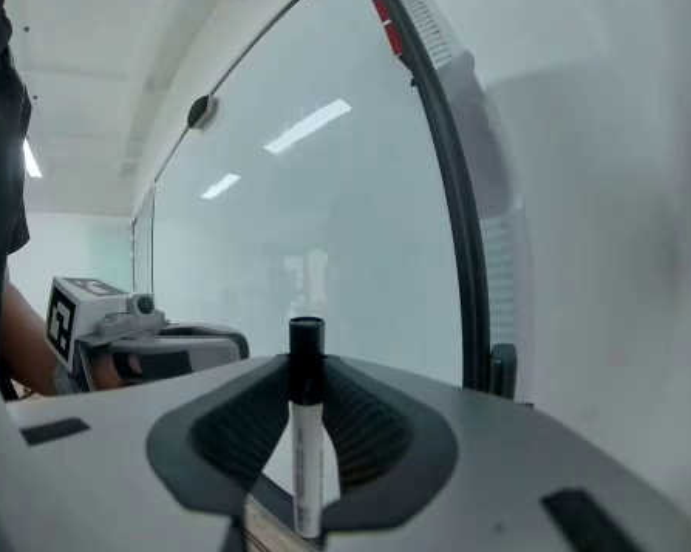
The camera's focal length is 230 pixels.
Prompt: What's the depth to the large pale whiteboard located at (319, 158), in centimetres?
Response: 26.7 centimetres

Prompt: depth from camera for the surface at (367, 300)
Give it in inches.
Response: 9.6 inches

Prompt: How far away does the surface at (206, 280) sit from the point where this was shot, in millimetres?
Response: 478 millimetres

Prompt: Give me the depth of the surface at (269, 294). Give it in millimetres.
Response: 337 millimetres

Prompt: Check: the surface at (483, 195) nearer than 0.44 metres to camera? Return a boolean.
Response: True

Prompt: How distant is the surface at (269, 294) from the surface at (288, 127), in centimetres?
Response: 25.4 centimetres

